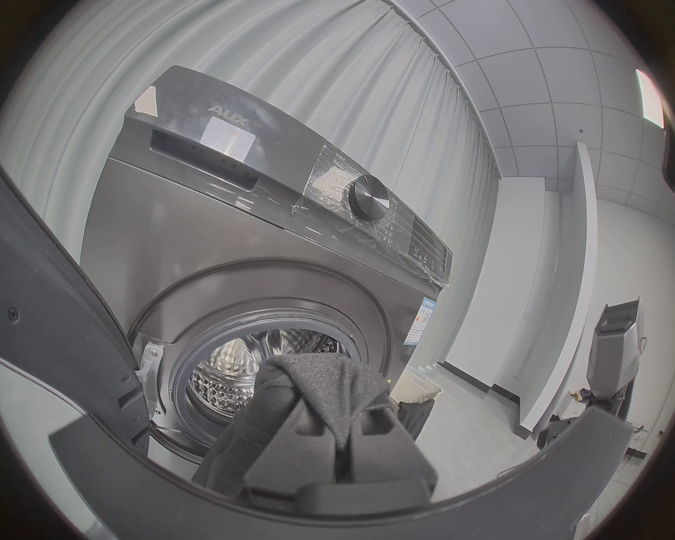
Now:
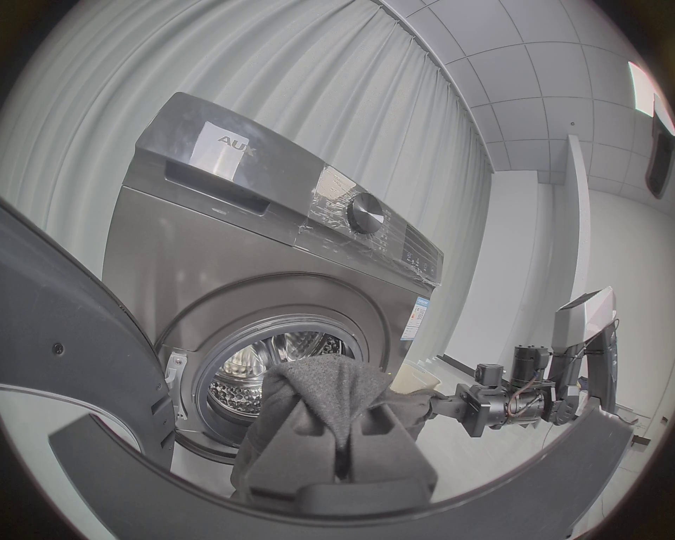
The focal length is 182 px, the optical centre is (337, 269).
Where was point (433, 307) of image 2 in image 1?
[437, 312]
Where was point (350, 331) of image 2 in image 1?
[348, 332]
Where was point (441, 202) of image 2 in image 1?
[448, 205]
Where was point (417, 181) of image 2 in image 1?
[424, 182]
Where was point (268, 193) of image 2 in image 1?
[260, 167]
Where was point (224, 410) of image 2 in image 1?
[208, 409]
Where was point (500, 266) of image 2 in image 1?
[505, 273]
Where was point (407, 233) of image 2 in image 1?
[414, 226]
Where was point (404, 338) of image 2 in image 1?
[407, 342]
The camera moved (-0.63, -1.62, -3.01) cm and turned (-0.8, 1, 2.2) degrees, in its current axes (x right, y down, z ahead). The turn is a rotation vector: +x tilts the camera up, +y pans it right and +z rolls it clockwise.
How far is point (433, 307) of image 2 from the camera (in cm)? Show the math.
In image 1: (437, 312)
Lens distortion: too large to triangulate
Estimated depth ≈ 159.4 cm
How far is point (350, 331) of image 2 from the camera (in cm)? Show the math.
In image 1: (348, 332)
Lens distortion: small
Corrected for the turn = (348, 332) rotated by (0.8, -1, -2.2) degrees = (347, 329)
Parallax in x = 347 - 350 = -3 px, too small to triangulate
Estimated depth ≈ 31.9 cm
